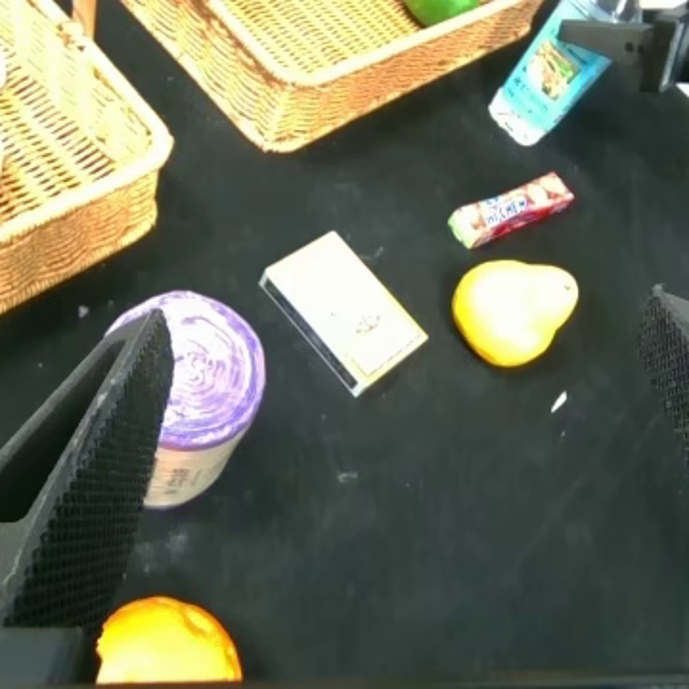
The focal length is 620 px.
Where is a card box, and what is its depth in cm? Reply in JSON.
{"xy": [345, 312], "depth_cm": 38.6}
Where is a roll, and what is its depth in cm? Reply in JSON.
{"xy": [196, 393], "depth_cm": 22.8}
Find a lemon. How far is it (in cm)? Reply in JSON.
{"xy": [511, 312], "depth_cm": 40.0}
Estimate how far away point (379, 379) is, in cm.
39.5
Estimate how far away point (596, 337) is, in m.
0.484
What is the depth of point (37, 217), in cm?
28.7
